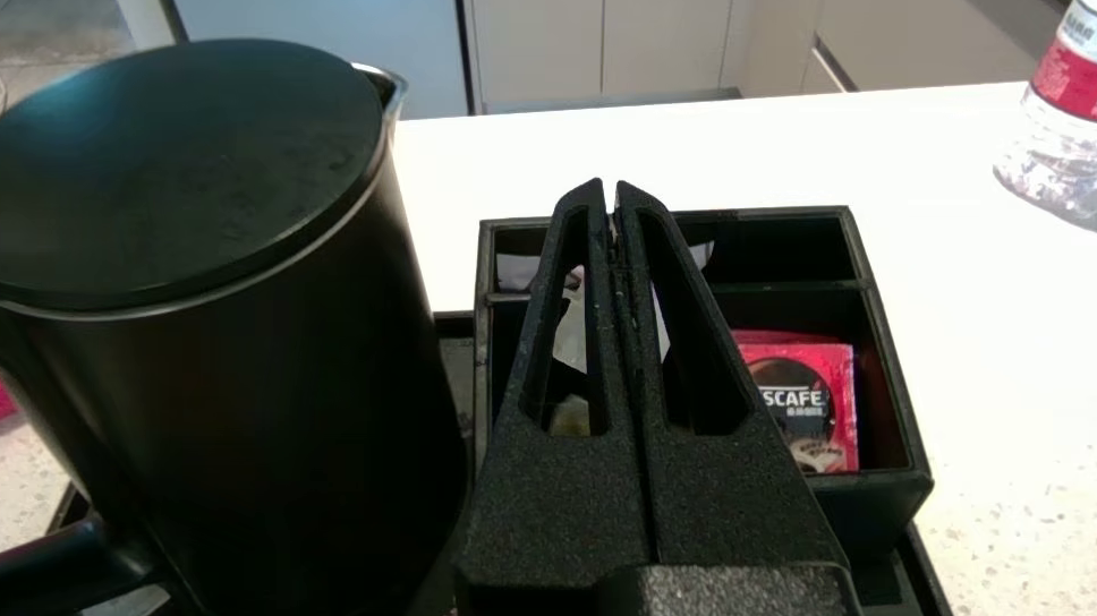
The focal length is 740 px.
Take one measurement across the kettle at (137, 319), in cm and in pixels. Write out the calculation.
Physical span ≈ 17.7 cm
Edges: (130, 56), (145, 583)
Apparent span = √((145 − 130)² + (583 − 56)²) = 527 px
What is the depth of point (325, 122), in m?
0.207
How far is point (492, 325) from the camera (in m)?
0.294
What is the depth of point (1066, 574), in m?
0.299
